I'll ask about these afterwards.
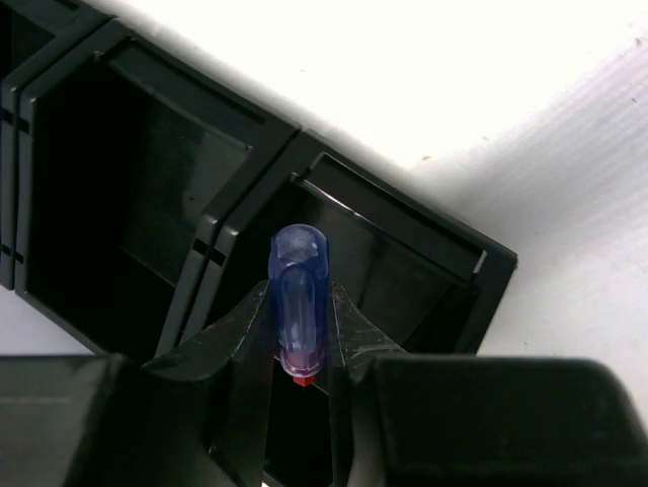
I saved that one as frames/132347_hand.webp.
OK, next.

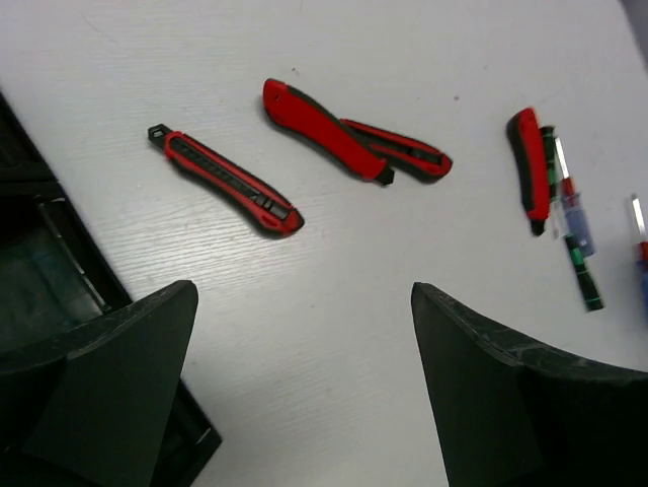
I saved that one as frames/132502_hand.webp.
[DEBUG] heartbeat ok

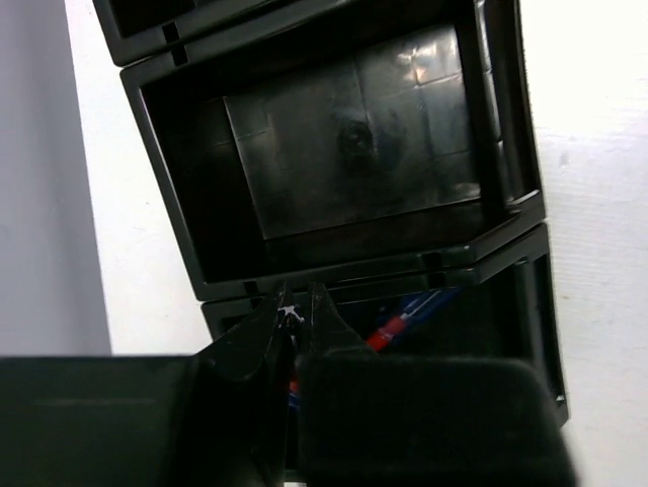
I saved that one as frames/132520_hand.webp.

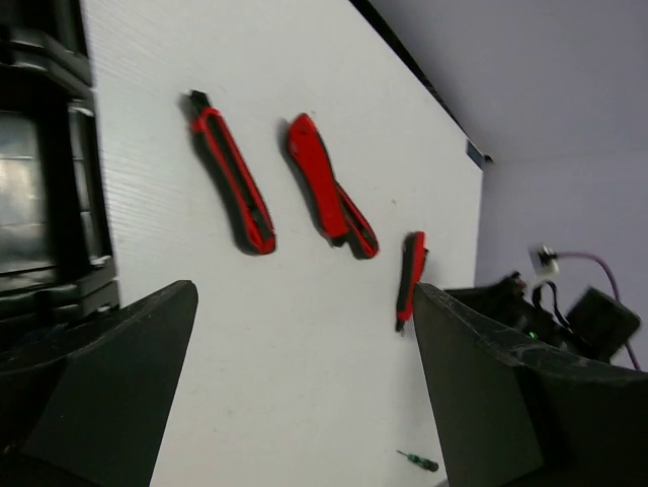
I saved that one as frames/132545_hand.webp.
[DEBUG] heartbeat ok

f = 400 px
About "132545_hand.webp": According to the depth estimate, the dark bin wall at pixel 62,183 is 24 cm from the camera.
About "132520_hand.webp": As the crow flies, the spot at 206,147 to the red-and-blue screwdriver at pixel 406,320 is 16 cm.
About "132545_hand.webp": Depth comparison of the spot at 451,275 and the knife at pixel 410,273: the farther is the spot at 451,275.
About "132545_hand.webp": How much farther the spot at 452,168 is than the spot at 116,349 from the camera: 68 cm.
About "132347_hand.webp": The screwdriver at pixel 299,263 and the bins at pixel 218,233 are 6 cm apart.
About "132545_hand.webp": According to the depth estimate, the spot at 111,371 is 9 cm from the camera.
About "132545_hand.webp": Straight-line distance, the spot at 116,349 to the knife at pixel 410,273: 56 cm.
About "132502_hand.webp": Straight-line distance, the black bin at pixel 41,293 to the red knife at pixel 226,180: 18 cm.
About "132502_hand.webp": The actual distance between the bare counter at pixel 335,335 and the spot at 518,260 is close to 25 cm.
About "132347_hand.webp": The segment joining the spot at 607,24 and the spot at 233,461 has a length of 21 cm.
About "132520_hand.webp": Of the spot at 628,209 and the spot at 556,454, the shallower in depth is the spot at 556,454.
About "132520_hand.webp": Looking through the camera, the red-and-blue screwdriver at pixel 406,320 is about 25 cm away.
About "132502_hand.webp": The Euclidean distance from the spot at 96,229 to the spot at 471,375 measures 33 cm.
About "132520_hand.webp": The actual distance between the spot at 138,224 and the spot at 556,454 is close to 32 cm.
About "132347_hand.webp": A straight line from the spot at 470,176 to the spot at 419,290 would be 7 cm long.
